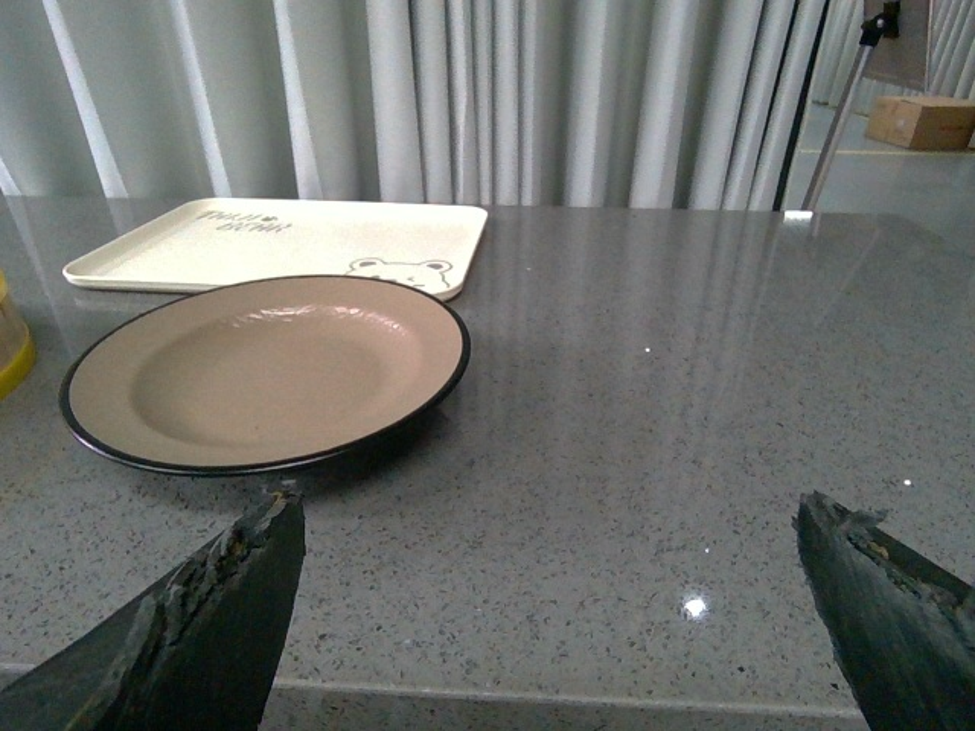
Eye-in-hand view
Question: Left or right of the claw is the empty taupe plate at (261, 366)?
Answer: left

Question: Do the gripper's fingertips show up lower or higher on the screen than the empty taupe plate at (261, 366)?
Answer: lower

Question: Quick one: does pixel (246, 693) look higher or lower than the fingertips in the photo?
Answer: lower

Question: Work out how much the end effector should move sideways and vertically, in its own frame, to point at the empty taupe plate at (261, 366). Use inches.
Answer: 6.2 inches left, 4.9 inches down

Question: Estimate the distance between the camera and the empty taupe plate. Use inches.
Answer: 15.7 inches

